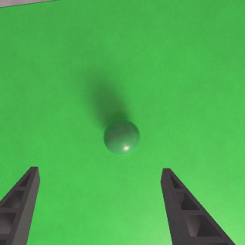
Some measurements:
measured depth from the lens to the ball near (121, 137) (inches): 15.9
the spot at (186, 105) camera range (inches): 18.0
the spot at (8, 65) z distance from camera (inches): 17.0
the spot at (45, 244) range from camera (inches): 19.4
